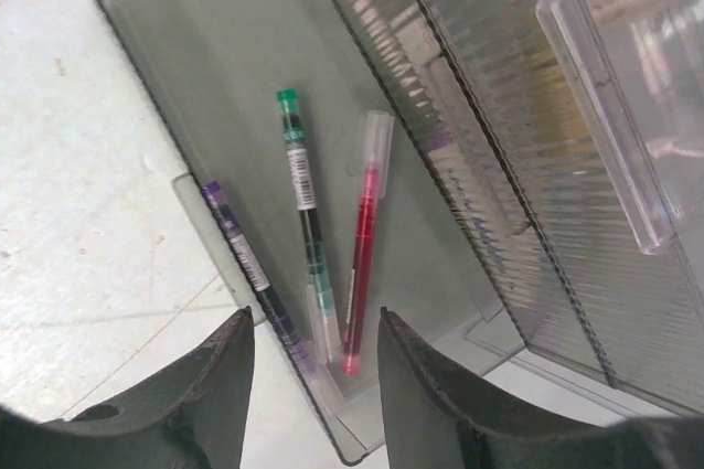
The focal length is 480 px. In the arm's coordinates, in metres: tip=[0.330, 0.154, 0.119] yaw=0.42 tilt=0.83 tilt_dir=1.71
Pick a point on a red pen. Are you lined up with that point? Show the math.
Red pen: at (380, 124)
Spot straight below the gripper: (259, 277)
Offset right in the picture ≈ 0.061 m
Offset up in the picture ≈ 0.079 m
Picture right, in the arm's axes = (cos(yaw), sin(yaw)) = (cos(0.42), sin(0.42)) = (0.913, 0.408)
Picture up, in the arm's axes = (-sin(yaw), cos(yaw)) = (-0.408, 0.913)
Move = offset right × picture right + offset up × picture up = 0.061 × (0.913, 0.408) + 0.079 × (-0.408, 0.913) = (0.023, 0.097) m
Target = tip + move = (0.330, 0.154) + (0.023, 0.097) = (0.353, 0.251) m
Length of the move = √(0.023² + 0.097²) = 0.100 m
Lined up (within 0.02 m)? 0.100 ≥ 0.02, so no
